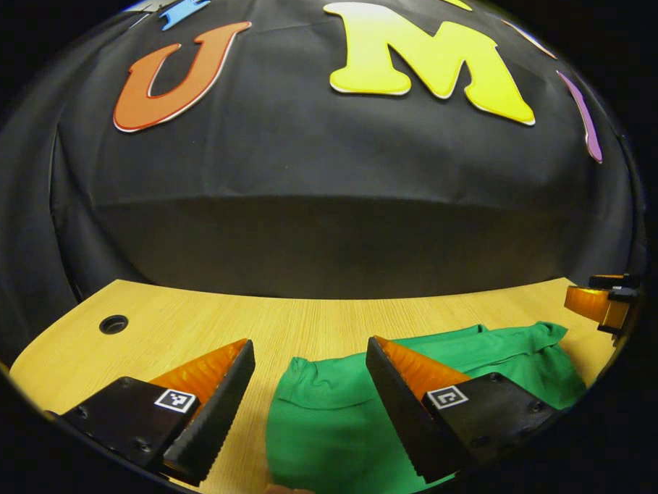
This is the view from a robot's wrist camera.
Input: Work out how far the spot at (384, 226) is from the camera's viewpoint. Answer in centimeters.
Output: 27.8
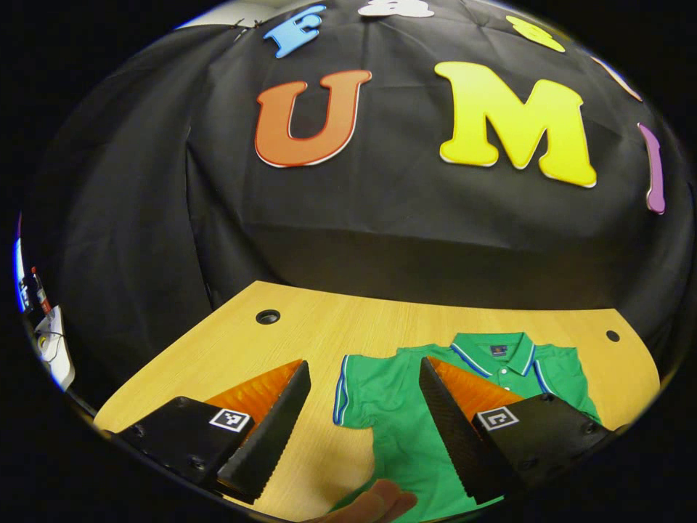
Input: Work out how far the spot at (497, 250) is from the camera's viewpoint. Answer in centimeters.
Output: 37.3
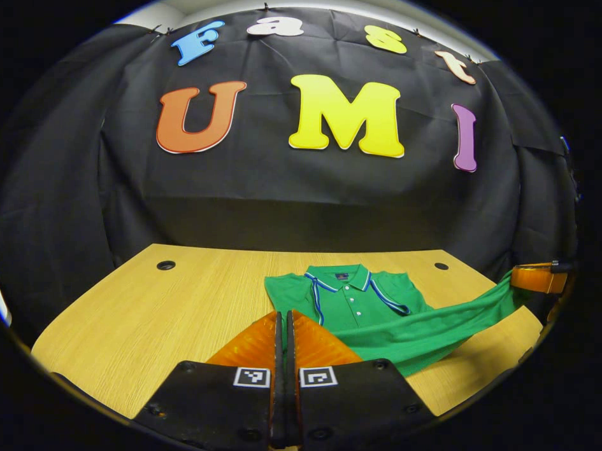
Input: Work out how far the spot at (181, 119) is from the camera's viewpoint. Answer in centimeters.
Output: 47.3
